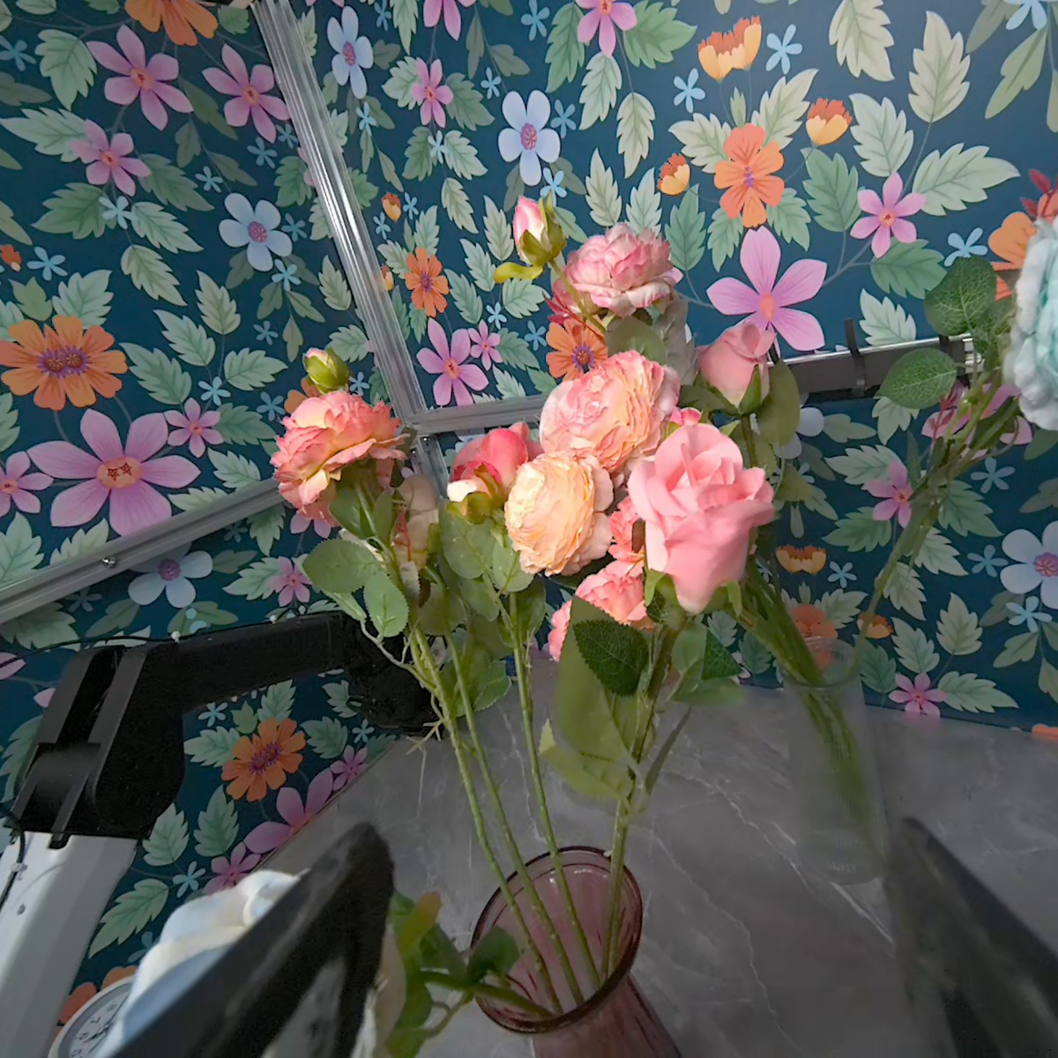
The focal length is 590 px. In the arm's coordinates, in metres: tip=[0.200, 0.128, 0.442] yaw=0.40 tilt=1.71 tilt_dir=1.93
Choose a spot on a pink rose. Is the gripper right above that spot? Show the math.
Pink rose: pixel (705, 501)
Going straight down, the gripper lands: below the image
Gap right in the image ≈ 0.033 m
Gap up in the image ≈ 0.125 m
Image right, in the arm's axes = (cos(yaw), sin(yaw)) = (cos(0.40), sin(0.40)) = (0.921, 0.389)
Image up, in the arm's axes = (-sin(yaw), cos(yaw)) = (-0.389, 0.921)
Move = gap right * image right + gap up * image up = 0.033 * (0.921, 0.389) + 0.125 * (-0.389, 0.921) = (-0.018, 0.128) m
Target = tip + move = (0.200, 0.128) + (-0.018, 0.128) = (0.182, 0.256) m
Distance to move = sqrt((-0.018)^2 + 0.128^2) = 0.129 m
Lined up (within 0.02 m)? 0.129 >= 0.02, so no
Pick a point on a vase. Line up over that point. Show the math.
Vase: pixel (599, 1019)
Going straight down, the gripper lands: below the image
Gap right in the image ≈ -0.066 m
Gap up in the image ≈ 0.132 m
Image right, in the arm's axes = (cos(yaw), sin(yaw)) = (cos(0.40), sin(0.40)) = (0.921, 0.389)
Image up, in the arm's axes = (-sin(yaw), cos(yaw)) = (-0.389, 0.921)
Move = gap right * image right + gap up * image up = -0.066 * (0.921, 0.389) + 0.132 * (-0.389, 0.921) = (-0.112, 0.096) m
Target = tip + move = (0.200, 0.128) + (-0.112, 0.096) = (0.088, 0.224) m
Distance to move = sqrt((-0.112)^2 + 0.096^2) = 0.148 m
Lined up to begin with (within 0.02 m)? 0.148 >= 0.02, so no
